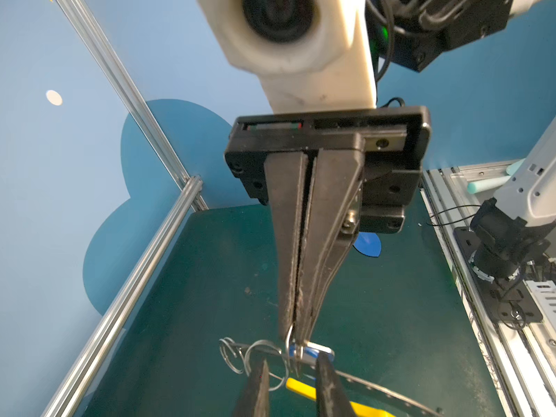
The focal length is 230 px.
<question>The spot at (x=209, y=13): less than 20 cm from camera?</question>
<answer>Yes.</answer>
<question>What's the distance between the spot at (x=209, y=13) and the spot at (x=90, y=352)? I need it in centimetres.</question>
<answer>56.7 cm.</answer>
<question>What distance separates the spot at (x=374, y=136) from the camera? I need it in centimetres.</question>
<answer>10.6 cm.</answer>
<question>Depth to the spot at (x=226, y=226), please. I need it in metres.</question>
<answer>0.718 m.</answer>
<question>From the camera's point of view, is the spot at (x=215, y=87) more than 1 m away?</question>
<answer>No.</answer>
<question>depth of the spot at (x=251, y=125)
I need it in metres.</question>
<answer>0.129 m.</answer>
